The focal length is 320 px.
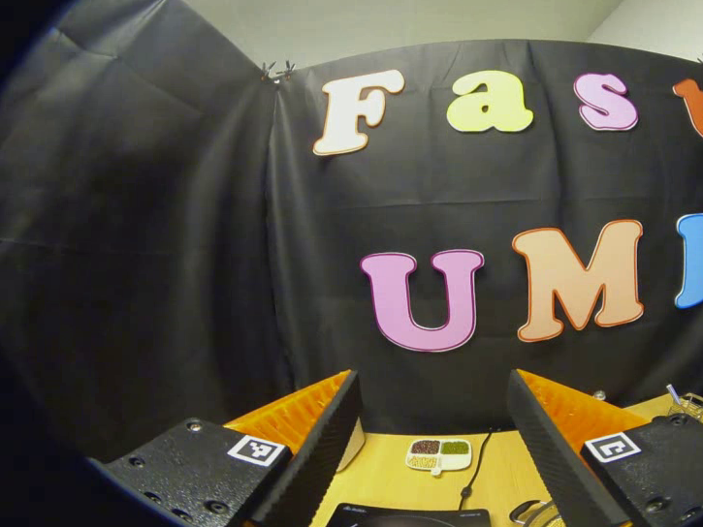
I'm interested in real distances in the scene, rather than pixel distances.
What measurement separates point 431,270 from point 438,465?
0.56m

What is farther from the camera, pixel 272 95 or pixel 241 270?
pixel 272 95

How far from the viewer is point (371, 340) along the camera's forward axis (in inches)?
31.49

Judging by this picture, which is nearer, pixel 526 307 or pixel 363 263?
pixel 526 307

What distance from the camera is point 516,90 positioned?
2.151 feet

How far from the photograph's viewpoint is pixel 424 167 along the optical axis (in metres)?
0.76

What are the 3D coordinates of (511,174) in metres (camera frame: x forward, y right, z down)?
(0.665, 0.391, -0.250)

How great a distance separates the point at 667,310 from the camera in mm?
500

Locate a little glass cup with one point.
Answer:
(690, 406)

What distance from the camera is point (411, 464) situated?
1.959 ft

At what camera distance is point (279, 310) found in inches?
36.21

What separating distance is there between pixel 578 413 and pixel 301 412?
0.357ft

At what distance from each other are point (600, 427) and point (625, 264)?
752 mm

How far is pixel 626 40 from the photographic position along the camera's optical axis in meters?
0.85

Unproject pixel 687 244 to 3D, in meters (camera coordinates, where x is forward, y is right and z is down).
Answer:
(0.453, 0.874, -0.027)

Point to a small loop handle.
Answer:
(525, 515)

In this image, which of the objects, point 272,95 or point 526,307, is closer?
point 526,307

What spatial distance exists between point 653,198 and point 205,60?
1.34 meters

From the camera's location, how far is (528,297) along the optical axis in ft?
2.11
